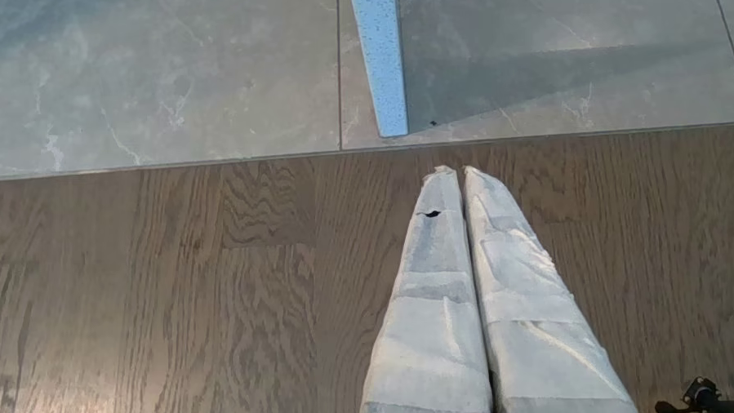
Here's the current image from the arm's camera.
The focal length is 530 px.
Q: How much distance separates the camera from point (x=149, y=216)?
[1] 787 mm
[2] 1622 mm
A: 1
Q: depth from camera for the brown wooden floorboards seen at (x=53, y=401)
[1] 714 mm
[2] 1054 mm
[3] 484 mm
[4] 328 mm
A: 1
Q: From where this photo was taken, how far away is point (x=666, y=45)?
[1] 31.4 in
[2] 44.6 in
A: 1
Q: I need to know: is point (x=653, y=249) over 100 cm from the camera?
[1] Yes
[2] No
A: 2
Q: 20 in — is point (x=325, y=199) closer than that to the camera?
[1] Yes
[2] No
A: 2
